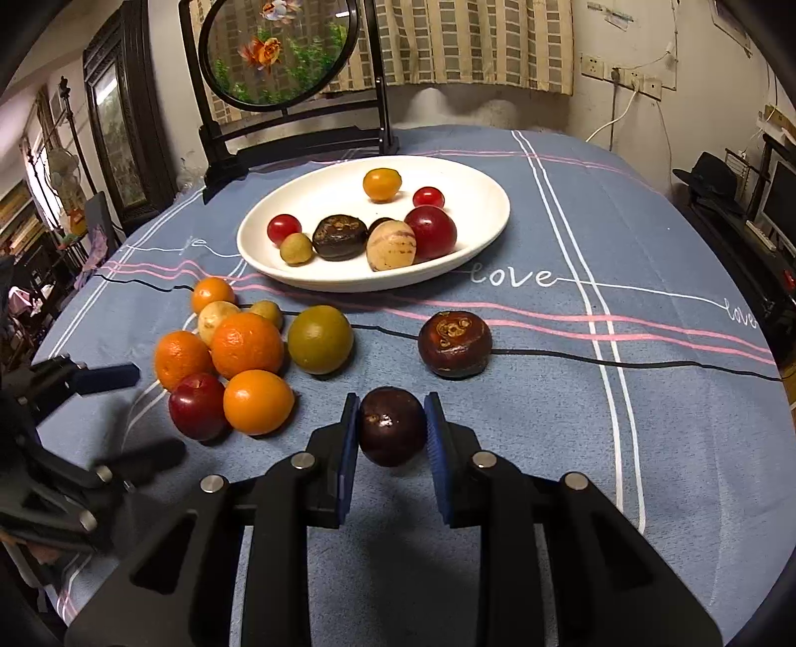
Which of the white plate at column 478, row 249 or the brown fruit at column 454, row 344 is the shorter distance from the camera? That's the brown fruit.
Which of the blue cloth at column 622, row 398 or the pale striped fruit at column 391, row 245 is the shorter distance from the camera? That's the blue cloth.
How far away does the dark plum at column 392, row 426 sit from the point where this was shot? Close to 10.4 cm.
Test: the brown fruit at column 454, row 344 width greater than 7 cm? no
